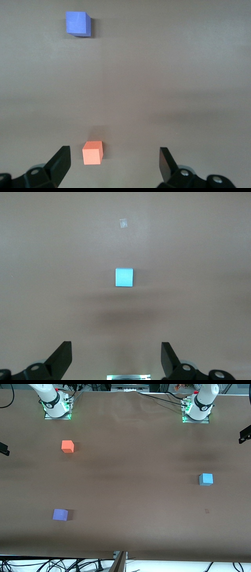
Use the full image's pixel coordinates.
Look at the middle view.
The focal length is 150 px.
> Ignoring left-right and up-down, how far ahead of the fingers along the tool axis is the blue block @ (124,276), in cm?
37.5 cm
